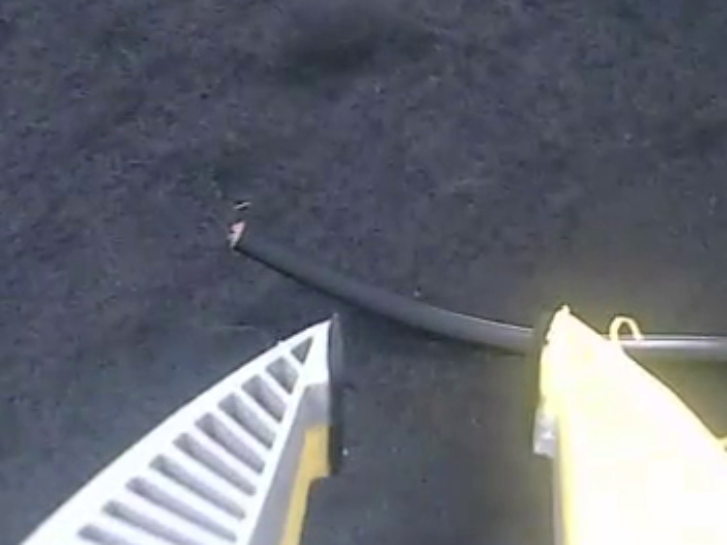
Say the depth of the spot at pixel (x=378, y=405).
~16.4 cm.

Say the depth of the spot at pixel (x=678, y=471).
~9.4 cm.

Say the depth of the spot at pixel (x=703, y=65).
~18.4 cm.

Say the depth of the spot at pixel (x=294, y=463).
~10.8 cm.

